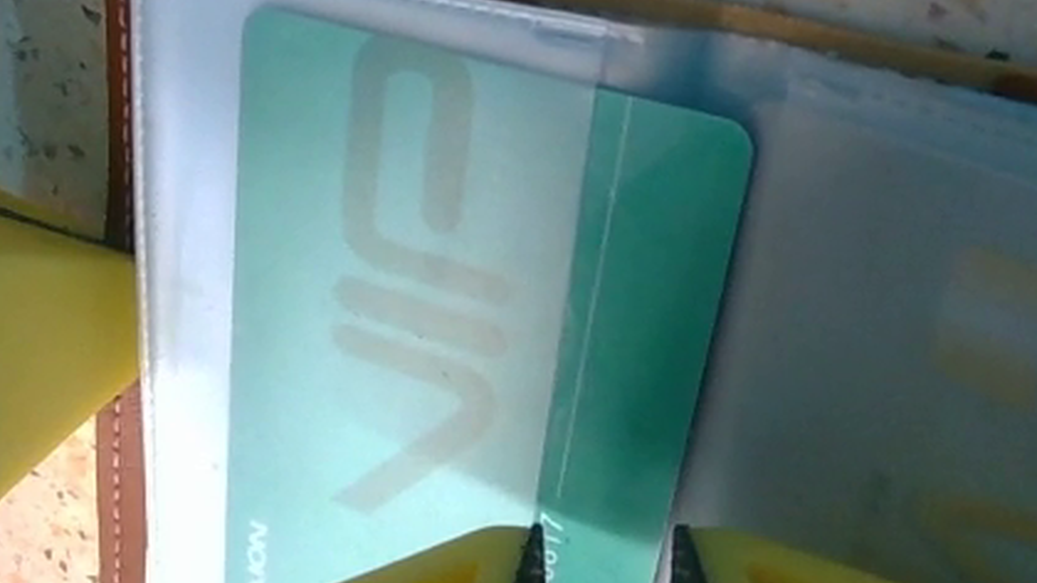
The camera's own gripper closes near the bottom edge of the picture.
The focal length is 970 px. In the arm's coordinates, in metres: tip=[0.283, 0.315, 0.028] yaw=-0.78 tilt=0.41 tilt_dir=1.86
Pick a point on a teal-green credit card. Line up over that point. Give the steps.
Teal-green credit card: pixel (482, 248)
Going straight down, the gripper lands at: (642, 518)
Error right in the image ~ -0.018 m
Error up in the image ~ 0.028 m
Image right, in the arm's axes = (cos(yaw), sin(yaw)) = (cos(-0.78), sin(-0.78)) = (0.711, -0.703)
Image up, in the arm's axes = (-sin(yaw), cos(yaw)) = (0.703, 0.711)
Move = error right * image right + error up * image up = -0.018 * (0.711, -0.703) + 0.028 * (0.703, 0.711) = (0.007, 0.033) m
Target = tip + move = (0.283, 0.315) + (0.007, 0.033) = (0.290, 0.348) m
Distance to move = sqrt(0.007**2 + 0.033**2) = 0.034 m
Lined up to begin with (within 0.02 m)? 0.034 >= 0.02, so no
